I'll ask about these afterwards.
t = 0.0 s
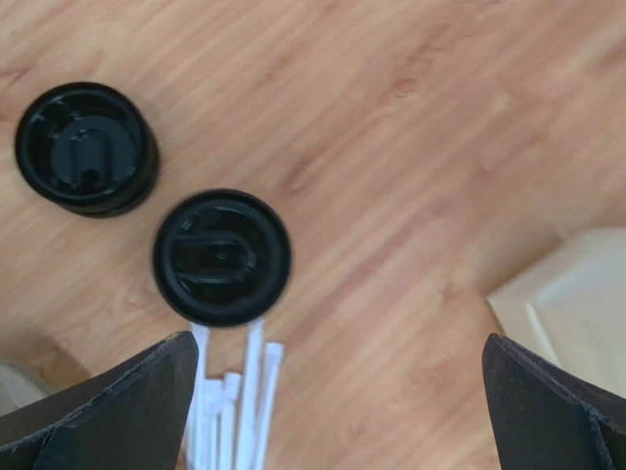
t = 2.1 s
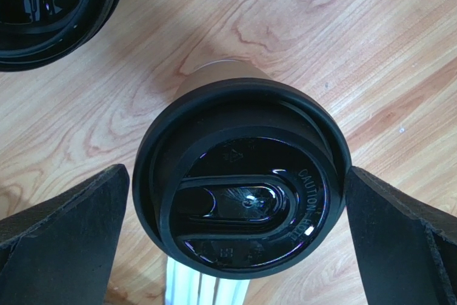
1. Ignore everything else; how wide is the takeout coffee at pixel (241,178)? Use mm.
Roughly 80 mm
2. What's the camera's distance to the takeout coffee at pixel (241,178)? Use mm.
Roughly 140 mm
